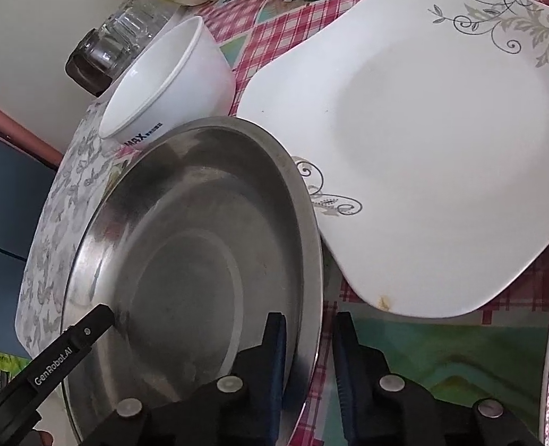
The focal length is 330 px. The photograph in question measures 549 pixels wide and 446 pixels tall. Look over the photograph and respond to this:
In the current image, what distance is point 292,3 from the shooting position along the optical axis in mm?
263

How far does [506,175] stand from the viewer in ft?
0.342

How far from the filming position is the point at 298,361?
0.097 m

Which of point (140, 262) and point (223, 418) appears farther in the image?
point (140, 262)

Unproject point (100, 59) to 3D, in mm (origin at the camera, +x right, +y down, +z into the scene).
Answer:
(-340, -313, 503)

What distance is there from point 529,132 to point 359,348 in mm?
114

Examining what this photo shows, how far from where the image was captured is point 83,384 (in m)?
0.189

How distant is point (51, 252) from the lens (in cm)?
39.7

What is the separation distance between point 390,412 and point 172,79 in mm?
200

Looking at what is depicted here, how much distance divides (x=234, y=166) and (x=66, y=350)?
0.145 metres

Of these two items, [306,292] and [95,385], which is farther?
[95,385]

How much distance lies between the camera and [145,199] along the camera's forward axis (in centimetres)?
23.2

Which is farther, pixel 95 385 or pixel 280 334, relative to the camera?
pixel 95 385

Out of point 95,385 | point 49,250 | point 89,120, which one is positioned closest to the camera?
point 95,385

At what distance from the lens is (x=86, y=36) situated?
0.475 metres

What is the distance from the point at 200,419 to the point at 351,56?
190mm

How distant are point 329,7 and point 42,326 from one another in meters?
0.489

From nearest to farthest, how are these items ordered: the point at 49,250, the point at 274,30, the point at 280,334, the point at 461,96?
the point at 280,334
the point at 461,96
the point at 274,30
the point at 49,250

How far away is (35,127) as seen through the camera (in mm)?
1144

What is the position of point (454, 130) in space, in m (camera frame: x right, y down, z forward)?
(0.079, -0.042, 0.125)

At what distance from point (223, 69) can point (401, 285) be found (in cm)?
20.7

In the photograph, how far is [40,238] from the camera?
47.2cm

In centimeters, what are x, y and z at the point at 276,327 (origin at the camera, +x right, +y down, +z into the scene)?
(0.0, 3.5, 10.4)
